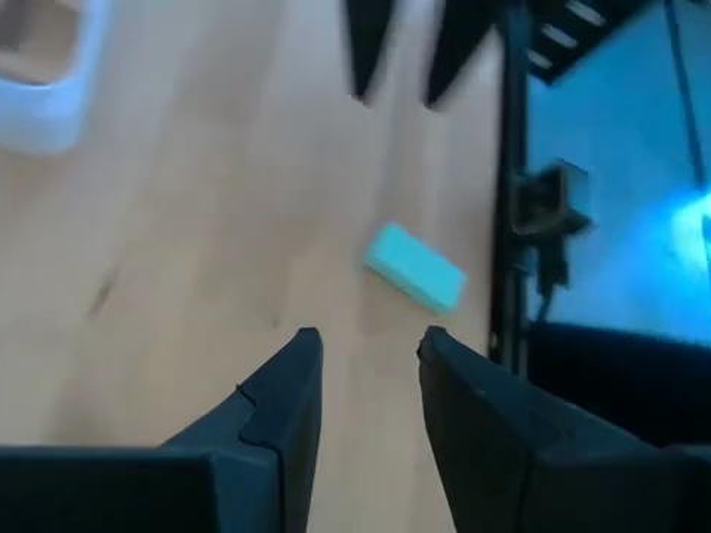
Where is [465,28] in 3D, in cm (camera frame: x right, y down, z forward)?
(5.5, -12.0, 24.8)

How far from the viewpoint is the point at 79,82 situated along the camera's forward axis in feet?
0.644

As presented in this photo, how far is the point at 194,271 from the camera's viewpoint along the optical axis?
9.94 inches

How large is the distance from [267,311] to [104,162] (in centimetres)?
11.9

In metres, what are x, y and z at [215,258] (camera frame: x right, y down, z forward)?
(-0.078, -0.004, 0.261)

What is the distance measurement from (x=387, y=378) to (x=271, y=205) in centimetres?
12.5

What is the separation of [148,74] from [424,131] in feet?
0.659

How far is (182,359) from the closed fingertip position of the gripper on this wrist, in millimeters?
156

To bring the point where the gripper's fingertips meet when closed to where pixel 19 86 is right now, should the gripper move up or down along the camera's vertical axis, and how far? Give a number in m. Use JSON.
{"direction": "up", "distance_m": 0.094}

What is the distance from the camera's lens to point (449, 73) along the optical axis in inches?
10.14

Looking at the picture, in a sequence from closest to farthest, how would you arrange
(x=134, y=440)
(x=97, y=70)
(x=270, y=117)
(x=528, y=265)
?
(x=134, y=440) → (x=97, y=70) → (x=270, y=117) → (x=528, y=265)

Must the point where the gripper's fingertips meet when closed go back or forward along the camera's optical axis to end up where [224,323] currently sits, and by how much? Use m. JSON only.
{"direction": "forward", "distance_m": 0.142}

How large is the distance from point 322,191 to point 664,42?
325.4 cm

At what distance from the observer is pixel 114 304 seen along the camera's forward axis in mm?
228

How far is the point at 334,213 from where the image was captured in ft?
1.012

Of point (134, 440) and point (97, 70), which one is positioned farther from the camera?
point (97, 70)

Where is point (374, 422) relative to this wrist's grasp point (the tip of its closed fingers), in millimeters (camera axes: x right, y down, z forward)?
(8, 69, 165)

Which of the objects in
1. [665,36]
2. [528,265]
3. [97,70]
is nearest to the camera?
[97,70]

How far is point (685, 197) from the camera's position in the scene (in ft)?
7.614

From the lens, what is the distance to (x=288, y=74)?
1.074ft

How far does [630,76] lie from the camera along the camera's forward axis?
8.132 ft

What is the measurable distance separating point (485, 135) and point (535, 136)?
6.2cm

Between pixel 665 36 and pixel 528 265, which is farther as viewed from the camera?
pixel 665 36

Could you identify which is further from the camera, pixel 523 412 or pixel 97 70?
pixel 97 70

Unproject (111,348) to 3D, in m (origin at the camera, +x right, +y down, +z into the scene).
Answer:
(-0.117, 0.040, 0.221)

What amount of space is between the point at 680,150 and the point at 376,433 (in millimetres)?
2773

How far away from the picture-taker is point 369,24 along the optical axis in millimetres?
213
